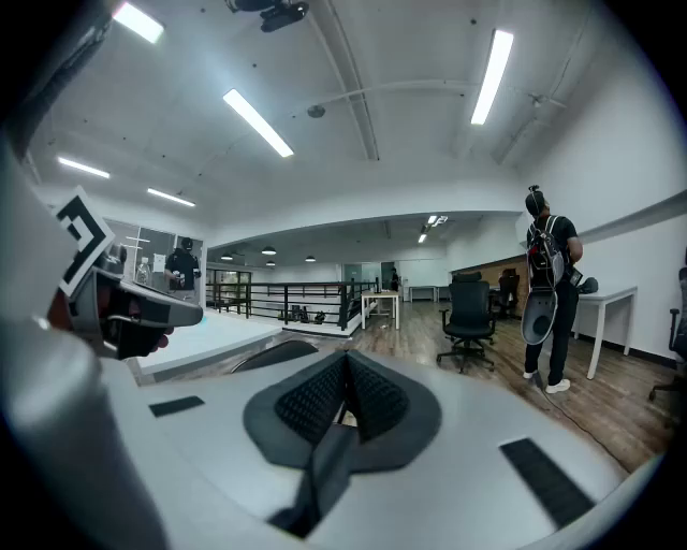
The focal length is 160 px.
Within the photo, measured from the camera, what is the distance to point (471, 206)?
235.9cm

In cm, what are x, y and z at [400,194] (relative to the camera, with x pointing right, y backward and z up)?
(106.7, -278.9, 145.2)

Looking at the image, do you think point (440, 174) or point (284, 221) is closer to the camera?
point (440, 174)

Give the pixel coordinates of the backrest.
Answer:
(266,353)

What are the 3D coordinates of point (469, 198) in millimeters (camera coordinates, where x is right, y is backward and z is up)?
(2289, -2371, 1350)

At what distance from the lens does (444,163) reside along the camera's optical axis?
8.239 feet

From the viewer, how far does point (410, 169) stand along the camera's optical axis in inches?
107.49

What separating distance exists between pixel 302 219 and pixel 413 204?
233.3 cm

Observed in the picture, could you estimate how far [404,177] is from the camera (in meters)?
2.77

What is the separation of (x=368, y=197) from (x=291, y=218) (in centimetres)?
180.8

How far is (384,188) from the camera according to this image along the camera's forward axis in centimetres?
288.6

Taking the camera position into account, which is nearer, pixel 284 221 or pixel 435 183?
pixel 435 183

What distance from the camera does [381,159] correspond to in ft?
9.51

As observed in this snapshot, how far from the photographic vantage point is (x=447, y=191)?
251.1cm

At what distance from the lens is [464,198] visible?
240.5cm

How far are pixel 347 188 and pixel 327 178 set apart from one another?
0.54 meters

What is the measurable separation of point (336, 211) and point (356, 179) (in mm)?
780
